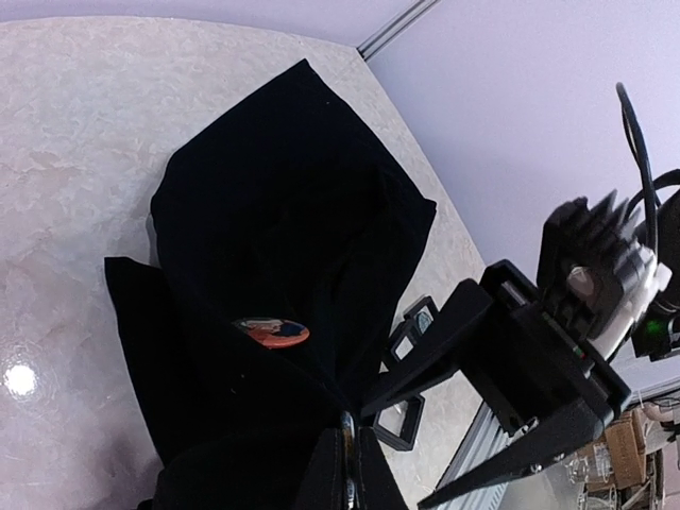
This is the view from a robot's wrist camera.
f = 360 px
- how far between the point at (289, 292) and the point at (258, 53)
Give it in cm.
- 37.2 centimetres.
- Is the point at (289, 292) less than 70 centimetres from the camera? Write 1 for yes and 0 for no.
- 1
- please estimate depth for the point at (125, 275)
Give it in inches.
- 10.1 inches.
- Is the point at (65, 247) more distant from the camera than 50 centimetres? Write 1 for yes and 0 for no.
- 0
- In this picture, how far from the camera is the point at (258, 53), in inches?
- 19.5 inches.
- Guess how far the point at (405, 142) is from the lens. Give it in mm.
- 691 millimetres.
